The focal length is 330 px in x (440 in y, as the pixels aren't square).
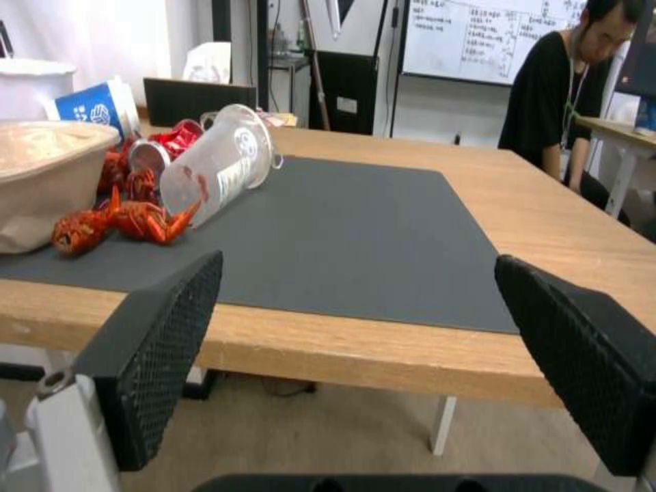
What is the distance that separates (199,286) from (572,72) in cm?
193.6

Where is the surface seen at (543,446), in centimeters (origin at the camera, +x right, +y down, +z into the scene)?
(70.7, 49.5, 108.7)

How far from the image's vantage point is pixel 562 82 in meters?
1.517

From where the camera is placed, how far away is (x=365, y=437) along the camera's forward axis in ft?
3.544

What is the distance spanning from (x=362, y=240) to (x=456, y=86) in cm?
274.7

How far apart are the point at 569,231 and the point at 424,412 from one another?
0.894 metres

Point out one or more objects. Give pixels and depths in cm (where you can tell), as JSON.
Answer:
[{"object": "tipped clear cup", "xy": [219, 161]}, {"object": "bowl", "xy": [48, 174], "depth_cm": 28.1}]

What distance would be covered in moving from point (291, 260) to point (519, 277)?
0.232 metres

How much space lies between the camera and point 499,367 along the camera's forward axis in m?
0.220

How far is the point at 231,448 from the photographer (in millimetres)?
1008

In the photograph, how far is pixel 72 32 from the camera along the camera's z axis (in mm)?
789

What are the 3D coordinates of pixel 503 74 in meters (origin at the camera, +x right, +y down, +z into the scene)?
(1.297, -0.959, 2.452)

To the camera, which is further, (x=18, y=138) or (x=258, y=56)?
(x=258, y=56)

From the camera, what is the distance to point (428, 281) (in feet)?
0.980

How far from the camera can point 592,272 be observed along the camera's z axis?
32.7cm

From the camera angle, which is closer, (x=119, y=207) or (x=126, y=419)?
(x=126, y=419)

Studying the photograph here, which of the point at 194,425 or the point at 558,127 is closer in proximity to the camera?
the point at 194,425

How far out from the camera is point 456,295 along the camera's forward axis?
0.929 ft
